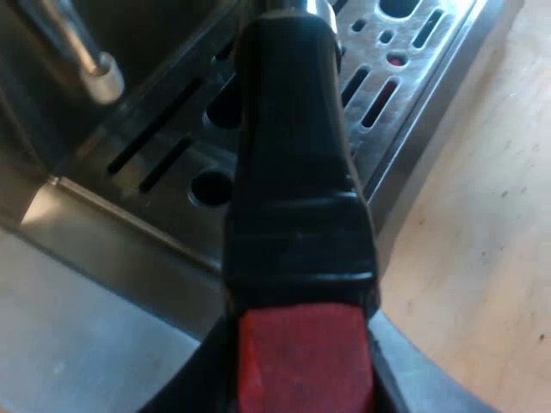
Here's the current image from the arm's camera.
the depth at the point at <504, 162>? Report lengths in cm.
30.4 centimetres.
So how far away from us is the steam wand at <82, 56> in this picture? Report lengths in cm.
18.9 centimetres.
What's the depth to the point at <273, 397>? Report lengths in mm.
82 millimetres.
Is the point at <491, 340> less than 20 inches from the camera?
Yes.
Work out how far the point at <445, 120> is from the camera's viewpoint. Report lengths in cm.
25.3 centimetres.
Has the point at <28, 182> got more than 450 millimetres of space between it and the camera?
No.
